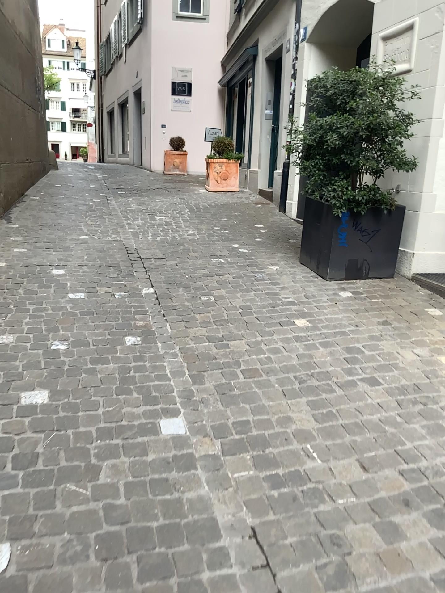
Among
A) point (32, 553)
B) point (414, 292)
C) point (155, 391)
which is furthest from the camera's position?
point (414, 292)

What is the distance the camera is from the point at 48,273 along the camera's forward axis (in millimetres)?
3848

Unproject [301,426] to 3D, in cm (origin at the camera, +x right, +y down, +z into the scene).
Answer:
(35, 60, 218)

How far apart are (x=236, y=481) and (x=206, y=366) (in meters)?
0.87

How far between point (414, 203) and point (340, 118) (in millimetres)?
968

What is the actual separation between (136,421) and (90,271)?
2.10 meters

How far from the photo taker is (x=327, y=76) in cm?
397

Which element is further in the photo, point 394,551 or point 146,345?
point 146,345

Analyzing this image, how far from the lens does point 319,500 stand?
5.82ft

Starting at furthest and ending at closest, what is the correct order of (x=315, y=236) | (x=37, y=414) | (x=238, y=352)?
(x=315, y=236), (x=238, y=352), (x=37, y=414)

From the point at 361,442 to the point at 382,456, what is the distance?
11cm

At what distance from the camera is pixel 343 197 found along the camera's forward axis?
368 centimetres

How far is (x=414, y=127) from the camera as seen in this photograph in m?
3.93

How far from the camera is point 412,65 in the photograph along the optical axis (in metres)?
3.96

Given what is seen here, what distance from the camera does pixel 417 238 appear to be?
13.3 ft

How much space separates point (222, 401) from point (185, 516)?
2.40 ft

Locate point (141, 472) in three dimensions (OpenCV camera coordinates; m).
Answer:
(-0.30, 0.69, 1.85)

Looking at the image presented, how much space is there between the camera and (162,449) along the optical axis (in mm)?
1994

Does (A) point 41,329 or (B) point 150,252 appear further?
(B) point 150,252

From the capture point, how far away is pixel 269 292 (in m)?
3.72

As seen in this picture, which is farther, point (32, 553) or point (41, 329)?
point (41, 329)

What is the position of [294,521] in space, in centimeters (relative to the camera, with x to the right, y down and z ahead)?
(25, 79, 169)

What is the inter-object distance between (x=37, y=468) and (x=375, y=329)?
2.15 metres
